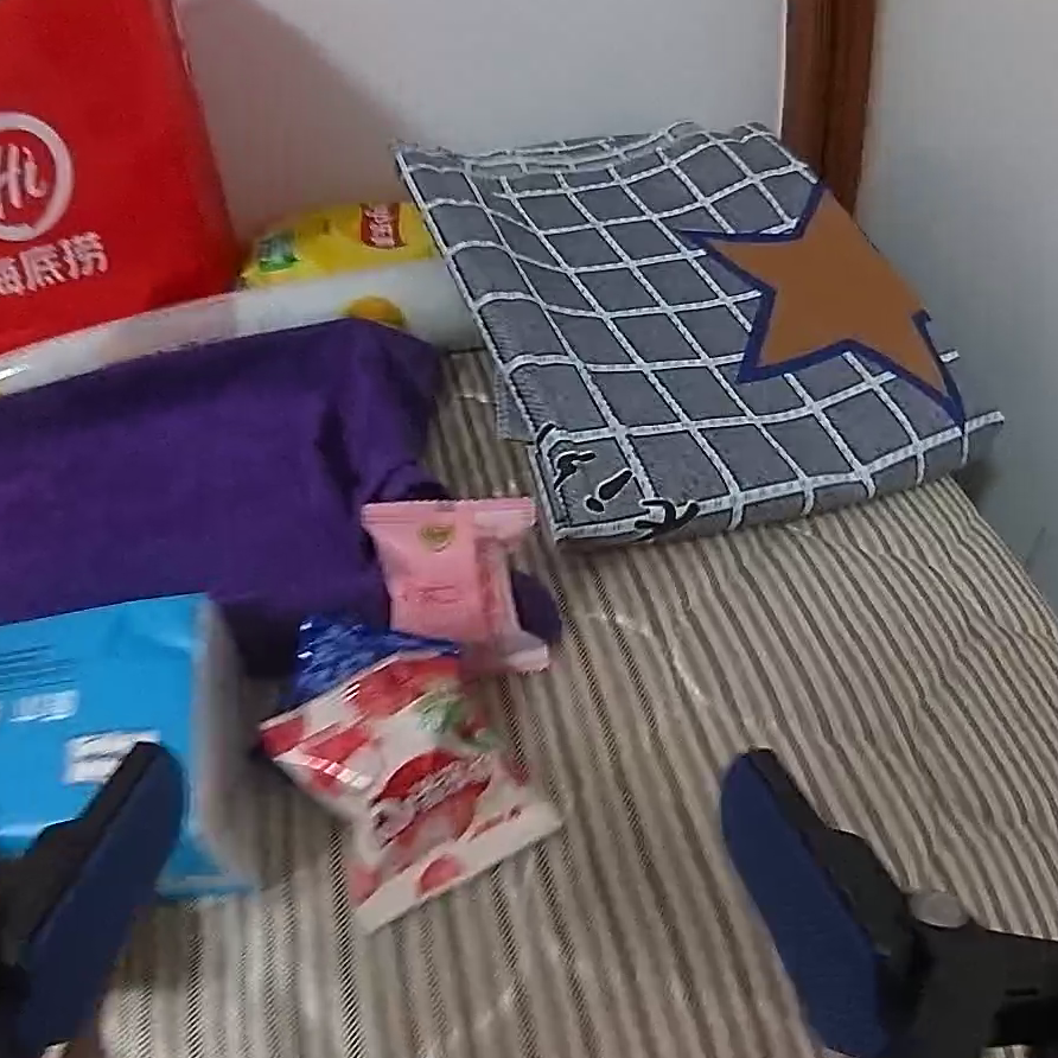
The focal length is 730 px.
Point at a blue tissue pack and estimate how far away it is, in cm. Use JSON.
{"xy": [4, 730], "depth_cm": 18.2}
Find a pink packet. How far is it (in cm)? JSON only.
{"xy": [445, 553], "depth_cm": 22.6}
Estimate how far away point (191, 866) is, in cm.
17.8
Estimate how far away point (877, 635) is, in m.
0.256
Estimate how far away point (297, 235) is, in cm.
45.6
